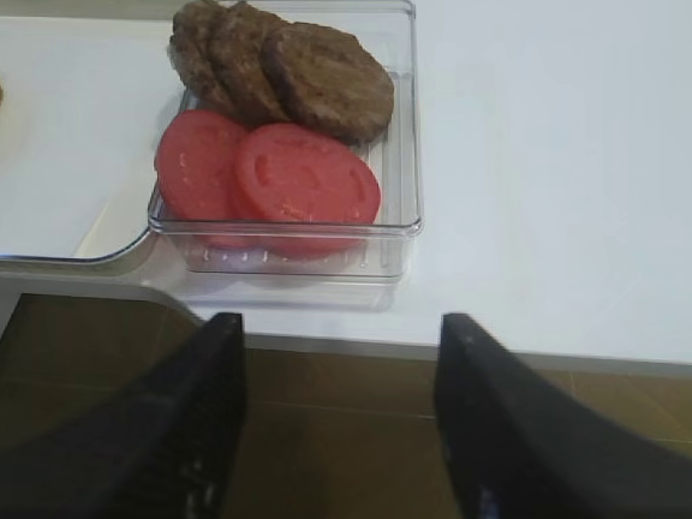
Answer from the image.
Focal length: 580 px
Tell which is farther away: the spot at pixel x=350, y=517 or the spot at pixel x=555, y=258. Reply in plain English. Probably the spot at pixel x=350, y=517.
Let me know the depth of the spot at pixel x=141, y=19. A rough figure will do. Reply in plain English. The depth is 0.45 metres.
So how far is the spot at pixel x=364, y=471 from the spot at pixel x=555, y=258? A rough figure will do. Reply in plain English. Looks like 0.82 metres.
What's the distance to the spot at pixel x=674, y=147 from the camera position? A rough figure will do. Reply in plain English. I'd estimate 0.37 metres.
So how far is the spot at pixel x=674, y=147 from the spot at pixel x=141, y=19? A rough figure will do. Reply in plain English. Straight line: 0.39 metres.
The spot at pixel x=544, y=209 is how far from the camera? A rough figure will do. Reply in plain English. About 0.34 metres.
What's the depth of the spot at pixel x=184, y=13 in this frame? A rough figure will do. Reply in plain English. Looks like 0.34 metres.
